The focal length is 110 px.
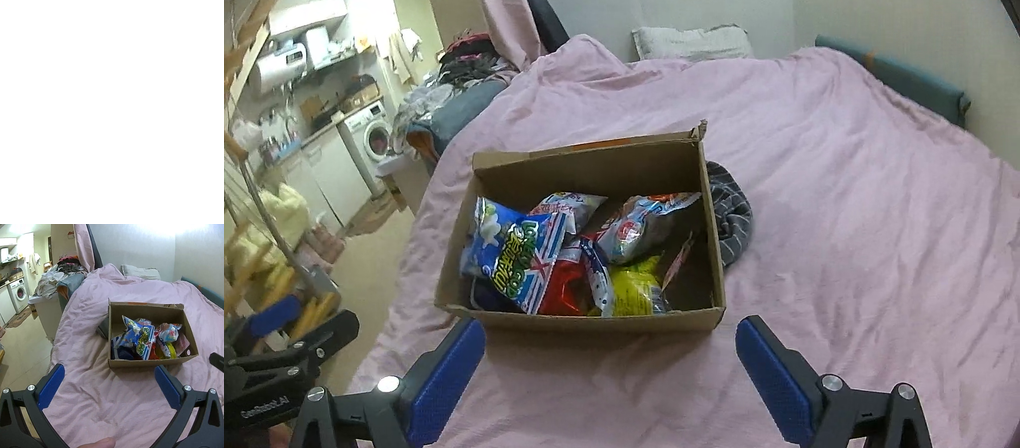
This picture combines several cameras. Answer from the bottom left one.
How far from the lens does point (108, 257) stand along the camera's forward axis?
1279 mm

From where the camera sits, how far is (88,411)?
0.212 metres

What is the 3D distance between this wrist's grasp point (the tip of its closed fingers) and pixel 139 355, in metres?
0.156

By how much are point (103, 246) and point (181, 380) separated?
1.738 m

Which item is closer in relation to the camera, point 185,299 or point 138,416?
point 138,416

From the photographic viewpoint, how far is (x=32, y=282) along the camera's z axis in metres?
1.981

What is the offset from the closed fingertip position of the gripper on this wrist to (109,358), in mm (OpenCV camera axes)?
(-3, 20, 113)

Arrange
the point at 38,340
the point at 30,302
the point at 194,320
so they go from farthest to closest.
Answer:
the point at 38,340, the point at 30,302, the point at 194,320

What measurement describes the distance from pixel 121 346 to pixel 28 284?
300.2 cm

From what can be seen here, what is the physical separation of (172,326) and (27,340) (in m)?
1.535

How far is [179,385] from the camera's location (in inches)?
2.71

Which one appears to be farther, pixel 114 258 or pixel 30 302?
pixel 114 258

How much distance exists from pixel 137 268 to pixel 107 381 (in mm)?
1648

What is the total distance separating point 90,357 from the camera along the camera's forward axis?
1.130ft

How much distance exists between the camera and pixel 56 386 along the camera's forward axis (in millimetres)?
82

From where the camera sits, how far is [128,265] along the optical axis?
4.429 feet

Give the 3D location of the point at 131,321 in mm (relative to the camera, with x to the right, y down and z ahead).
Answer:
(52, -37, 275)

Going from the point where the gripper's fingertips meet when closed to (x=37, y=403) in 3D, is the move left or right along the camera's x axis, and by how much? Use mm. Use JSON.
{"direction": "left", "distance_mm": 49}

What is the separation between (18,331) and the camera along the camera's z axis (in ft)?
4.083

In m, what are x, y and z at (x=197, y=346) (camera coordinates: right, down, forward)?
(0.387, 0.048, 0.362)

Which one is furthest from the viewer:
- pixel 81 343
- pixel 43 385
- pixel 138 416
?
pixel 81 343

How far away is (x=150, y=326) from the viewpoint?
28.8 cm

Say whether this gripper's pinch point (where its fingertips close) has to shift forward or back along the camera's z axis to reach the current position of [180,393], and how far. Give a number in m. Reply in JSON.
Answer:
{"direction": "back", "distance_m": 0.072}

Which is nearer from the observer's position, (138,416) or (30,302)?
(138,416)

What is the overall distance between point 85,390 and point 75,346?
179mm

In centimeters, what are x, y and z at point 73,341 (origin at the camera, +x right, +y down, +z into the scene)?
(-15.2, 2.1, 39.6)

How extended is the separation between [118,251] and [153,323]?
4.810ft
